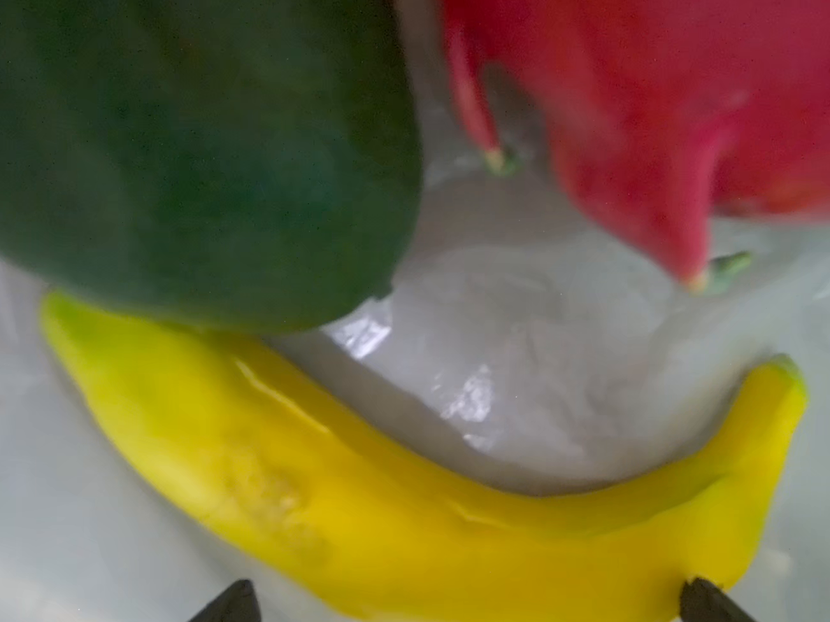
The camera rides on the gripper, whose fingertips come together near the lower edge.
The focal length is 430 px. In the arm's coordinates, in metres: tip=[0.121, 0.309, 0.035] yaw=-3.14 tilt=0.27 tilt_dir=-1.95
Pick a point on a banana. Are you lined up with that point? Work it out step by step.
Banana: at (469, 537)
Where the gripper would land: (466, 596)
Error right in the image ≈ 0.001 m
Error up in the image ≈ 0.012 m
Image right, in the arm's axes = (cos(yaw), sin(yaw)) = (cos(-3.14), sin(-3.14)) = (-1.000, -0.002)
Image up, in the arm's axes = (-sin(yaw), cos(yaw)) = (0.002, -1.000)
Move = error right × image right + error up × image up = 0.001 × (-1.000, -0.002) + 0.012 × (0.002, -1.000) = (-0.001, -0.012) m
Goal = tip + move = (0.121, 0.309) + (-0.001, -0.012) = (0.120, 0.297) m
Length of the move = √((-0.001)² + (-0.012)²) = 0.012 m
Lined up (within 0.02 m)? 0.012 < 0.02, so yes
